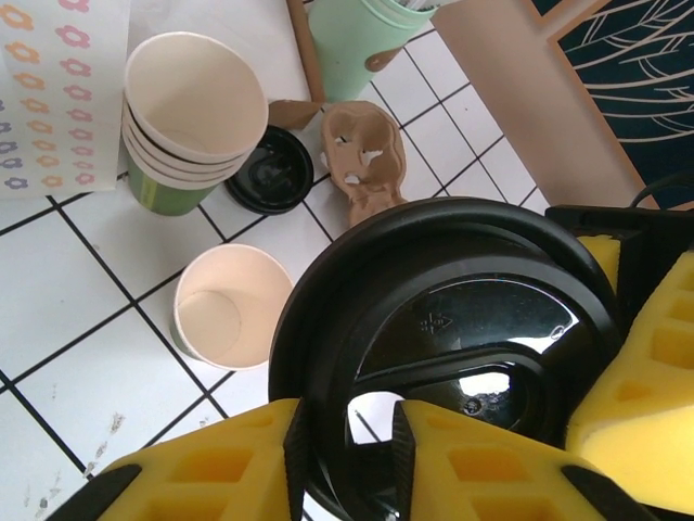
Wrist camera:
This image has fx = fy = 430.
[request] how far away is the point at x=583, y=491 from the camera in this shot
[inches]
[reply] 2 inches.
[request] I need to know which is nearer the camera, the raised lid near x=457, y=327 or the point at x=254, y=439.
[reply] The point at x=254, y=439.
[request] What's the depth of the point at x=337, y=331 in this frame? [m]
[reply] 0.09 metres.
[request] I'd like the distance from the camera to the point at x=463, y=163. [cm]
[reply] 62 centimetres.
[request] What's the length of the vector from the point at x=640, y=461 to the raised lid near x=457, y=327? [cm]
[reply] 4 centimetres.
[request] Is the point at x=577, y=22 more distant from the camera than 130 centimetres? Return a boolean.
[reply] False
